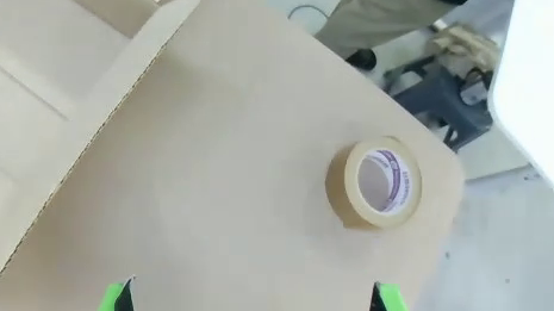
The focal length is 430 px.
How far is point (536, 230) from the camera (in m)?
1.80
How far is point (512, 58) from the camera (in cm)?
69.5
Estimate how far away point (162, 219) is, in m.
0.47
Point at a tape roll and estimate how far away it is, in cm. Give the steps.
Pixel: (373, 176)
Edges: (366, 141), (381, 228)
Apparent span = sqrt((381 - 366)^2 + (228 - 141)^2) = 88 px
True span ≈ 10.5 cm
Depth = focal length * true span / apparent span = 430 * 10.5 / 88 = 51.3 cm
